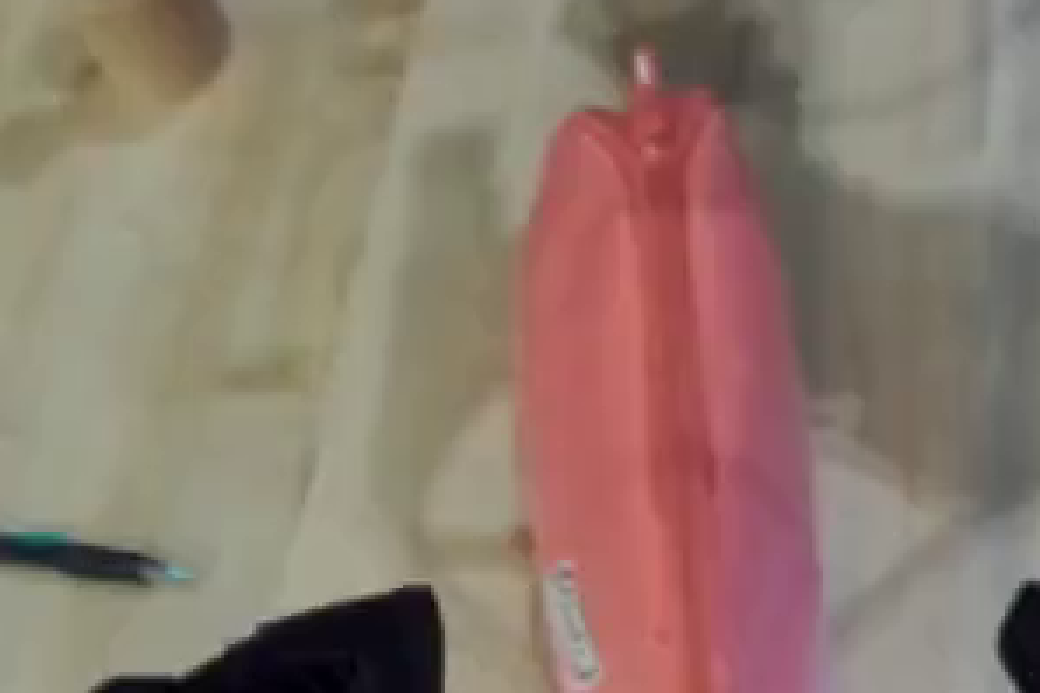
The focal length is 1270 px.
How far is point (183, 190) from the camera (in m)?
0.533
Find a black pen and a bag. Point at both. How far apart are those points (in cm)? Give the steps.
Black pen: at (15, 544), depth ~ 47.5 cm
Bag: at (674, 467), depth ~ 34.8 cm
Offset in the image plane ~ 22.2 cm
Depth offset = 47.5 - 34.8 = 12.7 cm
Distance = sqrt(offset in the image plane**2 + depth offset**2) = sqrt(22.2**2 + 12.7**2) = 25.6 cm
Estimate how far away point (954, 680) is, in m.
0.400
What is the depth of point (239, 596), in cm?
45.8
